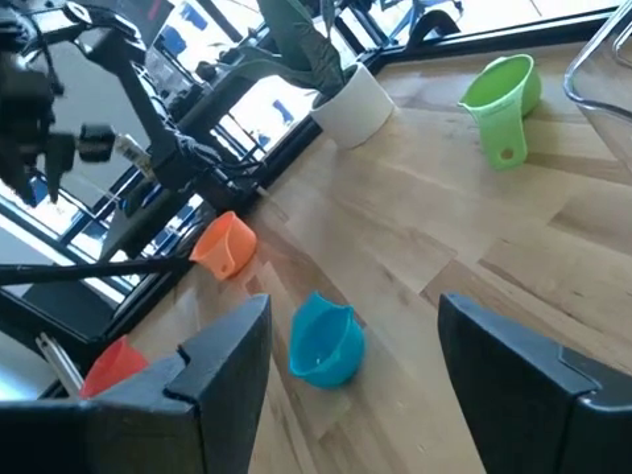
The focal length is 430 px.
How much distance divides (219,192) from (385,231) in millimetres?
404

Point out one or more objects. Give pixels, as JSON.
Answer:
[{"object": "teal cup", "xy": [325, 343]}]

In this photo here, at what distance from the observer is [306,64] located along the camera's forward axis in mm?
530

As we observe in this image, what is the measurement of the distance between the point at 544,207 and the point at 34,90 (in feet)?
1.639

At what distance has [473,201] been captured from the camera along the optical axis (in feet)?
1.144

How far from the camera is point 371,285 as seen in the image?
0.368 m

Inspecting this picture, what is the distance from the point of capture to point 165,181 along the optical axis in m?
0.688

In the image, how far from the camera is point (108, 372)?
55.8 cm

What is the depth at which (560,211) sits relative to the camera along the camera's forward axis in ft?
0.921

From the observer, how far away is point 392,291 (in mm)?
346

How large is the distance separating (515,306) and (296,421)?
180mm

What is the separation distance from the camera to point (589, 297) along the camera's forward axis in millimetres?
229

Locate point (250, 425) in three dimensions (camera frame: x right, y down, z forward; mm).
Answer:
(-13, 37, 84)

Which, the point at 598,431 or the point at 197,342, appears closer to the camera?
the point at 598,431

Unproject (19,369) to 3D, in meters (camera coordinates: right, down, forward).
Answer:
(-2.113, 0.939, 3.030)

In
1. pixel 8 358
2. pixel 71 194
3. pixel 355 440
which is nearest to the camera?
pixel 355 440

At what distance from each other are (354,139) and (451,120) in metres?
0.161

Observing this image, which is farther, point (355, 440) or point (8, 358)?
point (8, 358)
